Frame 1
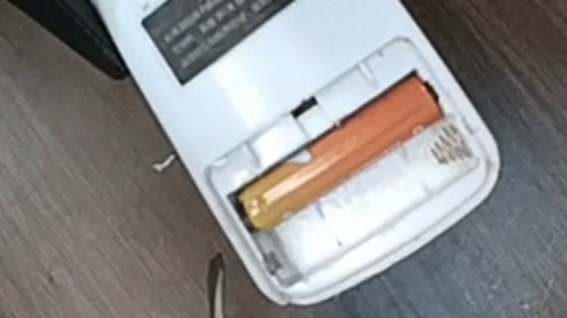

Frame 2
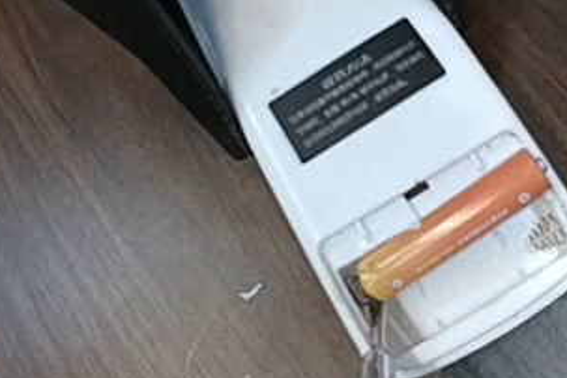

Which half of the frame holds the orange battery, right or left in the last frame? Right
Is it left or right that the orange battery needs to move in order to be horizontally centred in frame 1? Left
